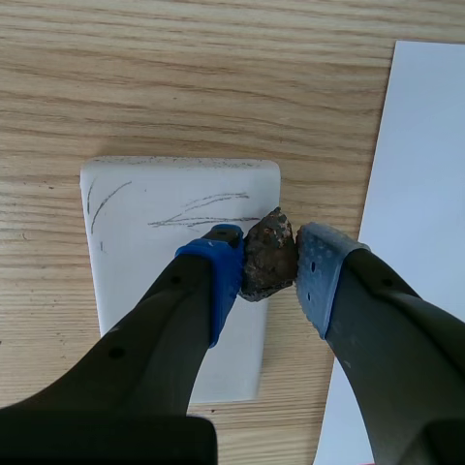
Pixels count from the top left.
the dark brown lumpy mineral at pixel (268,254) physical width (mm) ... 19
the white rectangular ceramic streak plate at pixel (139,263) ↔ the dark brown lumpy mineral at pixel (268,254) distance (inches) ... 1.7
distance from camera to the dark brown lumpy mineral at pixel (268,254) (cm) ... 13.4
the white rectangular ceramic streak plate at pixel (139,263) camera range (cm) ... 12.2
